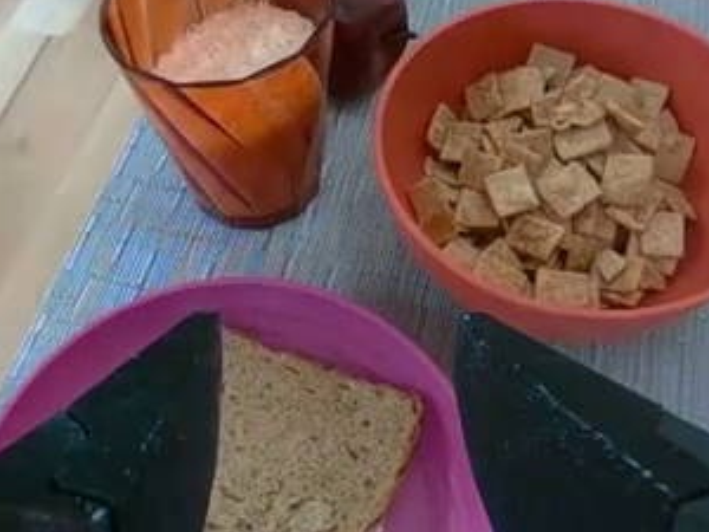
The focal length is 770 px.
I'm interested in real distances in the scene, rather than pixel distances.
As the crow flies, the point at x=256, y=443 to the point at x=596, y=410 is 22 centimeters.
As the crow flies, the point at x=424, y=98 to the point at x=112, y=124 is 17 centimeters.
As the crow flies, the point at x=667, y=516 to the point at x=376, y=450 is 23 centimeters.
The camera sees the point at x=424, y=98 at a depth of 33 centimeters.
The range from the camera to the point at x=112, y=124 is 39 centimeters.
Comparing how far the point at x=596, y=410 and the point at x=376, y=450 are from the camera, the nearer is the point at x=596, y=410.
